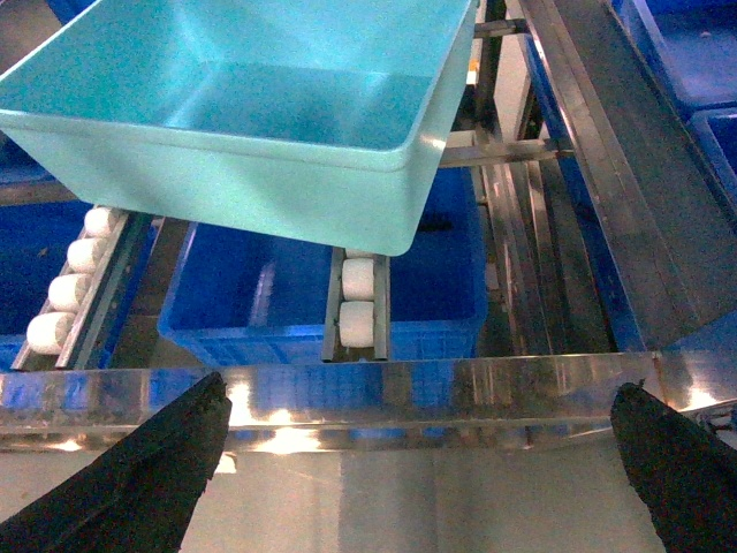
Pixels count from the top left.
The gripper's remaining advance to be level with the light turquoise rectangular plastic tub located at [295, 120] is 15.6 inches.
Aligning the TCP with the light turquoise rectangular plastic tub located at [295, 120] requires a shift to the left.
